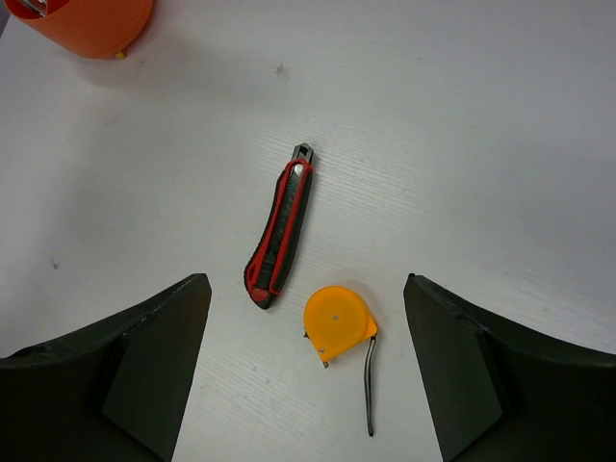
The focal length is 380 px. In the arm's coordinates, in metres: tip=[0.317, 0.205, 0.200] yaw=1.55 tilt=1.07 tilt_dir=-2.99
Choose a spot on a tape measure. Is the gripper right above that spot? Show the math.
Tape measure: at (337, 322)
Spot straight below the gripper: (375, 292)
Error right in the picture ≈ -0.030 m
Error up in the picture ≈ -0.025 m
Picture right, in the arm's axes = (cos(yaw), sin(yaw)) = (cos(1.55), sin(1.55)) = (0.021, 1.000)
Picture up, in the arm's axes = (-sin(yaw), cos(yaw)) = (-1.000, 0.021)
Move = error right × picture right + error up × picture up = -0.030 × (0.021, 1.000) + (-0.025) × (-1.000, 0.021) = (0.024, -0.031) m
Goal = tip + move = (0.317, 0.205) + (0.024, -0.031) = (0.341, 0.174) m
Length of the move = √(0.024² + (-0.031)²) = 0.039 m
Lined up (within 0.02 m)? 0.039 ≥ 0.02, so no
